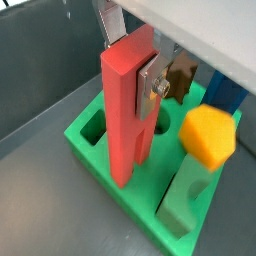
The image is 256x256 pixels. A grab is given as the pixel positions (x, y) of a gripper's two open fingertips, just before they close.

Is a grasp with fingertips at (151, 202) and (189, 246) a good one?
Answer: Yes

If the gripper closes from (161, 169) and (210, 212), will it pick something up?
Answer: Yes

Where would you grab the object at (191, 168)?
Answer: [[152, 180], [200, 212]]

